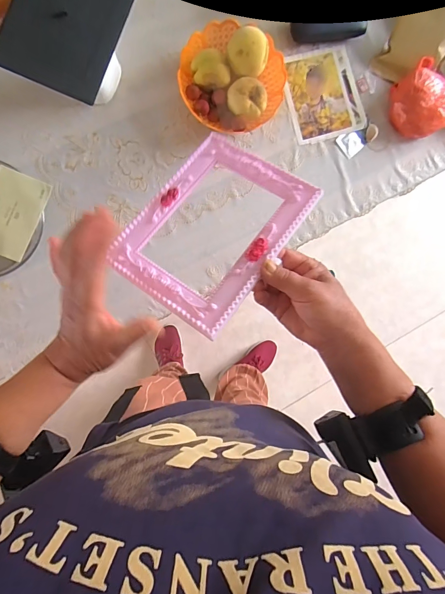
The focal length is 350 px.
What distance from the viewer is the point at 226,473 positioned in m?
0.209

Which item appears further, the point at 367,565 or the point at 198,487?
the point at 198,487

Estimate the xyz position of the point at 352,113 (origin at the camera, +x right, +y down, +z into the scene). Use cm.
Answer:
(27.7, -39.2, 74.8)

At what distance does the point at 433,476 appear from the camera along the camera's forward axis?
0.967ft

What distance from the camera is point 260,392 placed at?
1.068m

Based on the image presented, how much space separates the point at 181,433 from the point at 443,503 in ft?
0.735

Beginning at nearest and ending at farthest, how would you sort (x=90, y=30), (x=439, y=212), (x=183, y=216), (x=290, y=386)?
(x=90, y=30) → (x=183, y=216) → (x=290, y=386) → (x=439, y=212)

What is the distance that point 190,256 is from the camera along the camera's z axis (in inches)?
28.00

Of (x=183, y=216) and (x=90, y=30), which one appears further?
(x=183, y=216)

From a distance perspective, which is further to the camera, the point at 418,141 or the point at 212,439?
the point at 418,141

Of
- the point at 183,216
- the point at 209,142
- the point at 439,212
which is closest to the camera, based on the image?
the point at 209,142

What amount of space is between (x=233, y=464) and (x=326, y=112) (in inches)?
29.56

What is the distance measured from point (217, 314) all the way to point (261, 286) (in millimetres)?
59

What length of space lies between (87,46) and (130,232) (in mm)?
329

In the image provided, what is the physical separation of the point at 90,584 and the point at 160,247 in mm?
598

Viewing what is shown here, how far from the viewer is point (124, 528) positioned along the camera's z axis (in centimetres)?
17.0

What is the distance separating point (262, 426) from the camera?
1.071 feet

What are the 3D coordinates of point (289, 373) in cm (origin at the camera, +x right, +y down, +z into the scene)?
(24.2, 27.7, 125.9)

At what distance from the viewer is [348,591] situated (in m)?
0.152

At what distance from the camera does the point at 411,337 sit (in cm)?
135.8

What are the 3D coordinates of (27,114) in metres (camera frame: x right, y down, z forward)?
(-0.378, -0.354, 0.678)

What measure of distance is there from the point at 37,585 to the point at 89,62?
0.603m

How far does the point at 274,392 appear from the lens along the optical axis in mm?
1269
